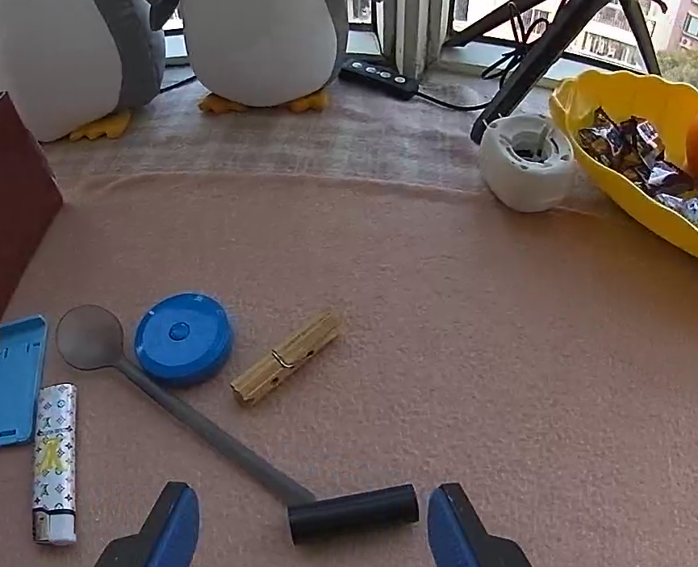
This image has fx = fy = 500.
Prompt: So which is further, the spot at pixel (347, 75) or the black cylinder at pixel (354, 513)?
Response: Farther: the spot at pixel (347, 75)

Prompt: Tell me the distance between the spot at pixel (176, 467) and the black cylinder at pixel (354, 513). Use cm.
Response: Estimated: 8.5 cm.

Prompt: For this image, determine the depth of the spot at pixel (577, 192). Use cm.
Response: The depth is 32.2 cm.

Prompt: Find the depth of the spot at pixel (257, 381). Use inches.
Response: Approximately 8.7 in.

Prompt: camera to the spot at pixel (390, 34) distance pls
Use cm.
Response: I'd estimate 40.5 cm.

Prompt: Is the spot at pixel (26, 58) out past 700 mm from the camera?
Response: no

